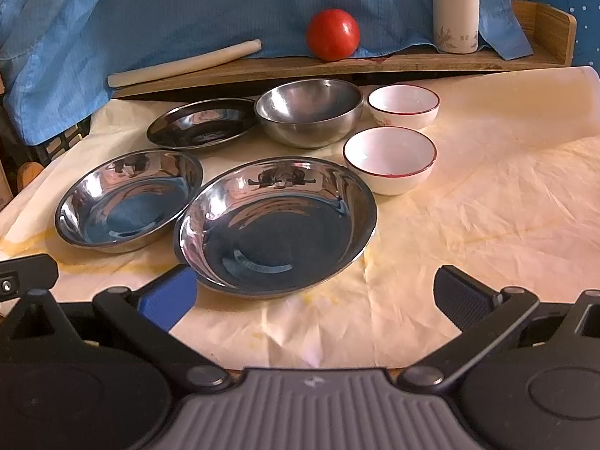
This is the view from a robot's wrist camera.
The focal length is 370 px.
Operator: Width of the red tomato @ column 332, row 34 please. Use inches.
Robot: 2.8 inches
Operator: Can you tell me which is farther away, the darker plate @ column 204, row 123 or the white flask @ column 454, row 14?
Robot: The darker plate
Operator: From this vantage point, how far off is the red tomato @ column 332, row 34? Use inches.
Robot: 17.7 inches
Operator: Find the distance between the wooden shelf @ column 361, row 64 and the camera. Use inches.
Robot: 18.3 inches
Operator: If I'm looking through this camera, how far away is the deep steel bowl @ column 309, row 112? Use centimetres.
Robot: 45.4 centimetres
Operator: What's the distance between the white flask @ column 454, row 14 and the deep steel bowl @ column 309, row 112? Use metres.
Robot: 0.234 metres
